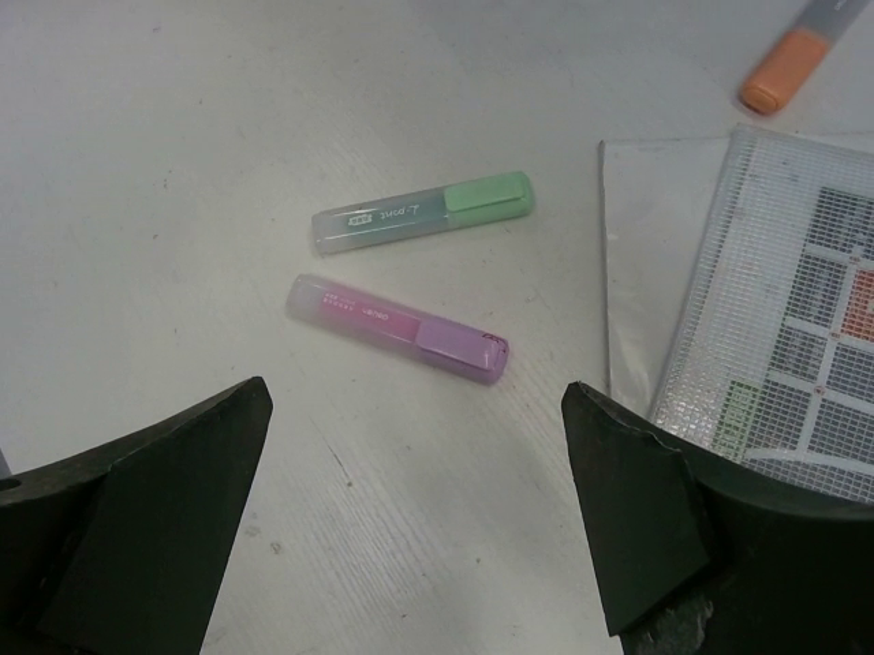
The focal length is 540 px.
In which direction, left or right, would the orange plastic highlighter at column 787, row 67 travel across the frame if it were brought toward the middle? left
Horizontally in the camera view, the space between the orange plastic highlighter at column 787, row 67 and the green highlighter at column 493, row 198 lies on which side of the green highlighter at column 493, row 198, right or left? right
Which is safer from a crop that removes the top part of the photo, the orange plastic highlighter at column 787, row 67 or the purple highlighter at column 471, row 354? the purple highlighter
